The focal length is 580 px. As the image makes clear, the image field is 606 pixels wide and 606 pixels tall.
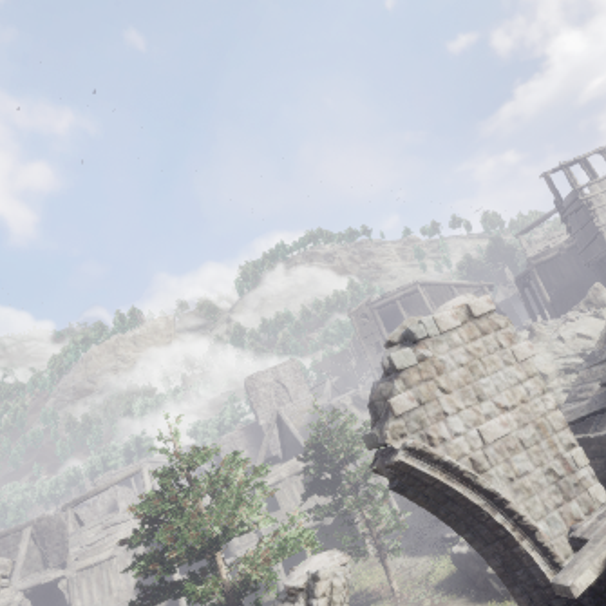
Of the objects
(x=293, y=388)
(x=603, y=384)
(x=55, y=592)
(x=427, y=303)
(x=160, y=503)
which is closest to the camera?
(x=603, y=384)

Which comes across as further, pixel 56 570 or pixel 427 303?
pixel 427 303

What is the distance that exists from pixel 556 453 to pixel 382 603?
17.9 metres

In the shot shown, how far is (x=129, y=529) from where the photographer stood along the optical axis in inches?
1307

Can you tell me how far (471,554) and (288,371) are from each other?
41.3 meters

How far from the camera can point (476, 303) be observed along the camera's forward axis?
10.1m

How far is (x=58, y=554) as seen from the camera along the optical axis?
148 ft

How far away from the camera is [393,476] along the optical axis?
899 cm

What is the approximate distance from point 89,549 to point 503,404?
95.6 feet

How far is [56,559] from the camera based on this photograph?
147ft

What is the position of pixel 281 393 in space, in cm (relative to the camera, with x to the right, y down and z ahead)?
(-260, 982, 6789)

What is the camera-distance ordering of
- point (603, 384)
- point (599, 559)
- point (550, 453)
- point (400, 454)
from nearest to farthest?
point (599, 559), point (400, 454), point (550, 453), point (603, 384)

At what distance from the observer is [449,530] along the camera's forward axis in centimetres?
2738

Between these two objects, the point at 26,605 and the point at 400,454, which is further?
the point at 26,605

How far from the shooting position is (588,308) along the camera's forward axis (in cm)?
2817

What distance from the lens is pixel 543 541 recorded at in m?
8.80

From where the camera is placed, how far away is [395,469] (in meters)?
8.76

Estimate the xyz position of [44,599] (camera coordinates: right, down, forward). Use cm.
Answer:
(-1459, 1632, 3454)

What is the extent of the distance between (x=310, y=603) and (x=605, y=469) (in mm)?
6416

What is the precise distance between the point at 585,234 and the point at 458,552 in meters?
20.9

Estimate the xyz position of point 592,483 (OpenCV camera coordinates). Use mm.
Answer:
(4520, 2749, 9689)

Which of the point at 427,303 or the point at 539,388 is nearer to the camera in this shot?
the point at 539,388

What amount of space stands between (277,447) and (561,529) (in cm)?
5327
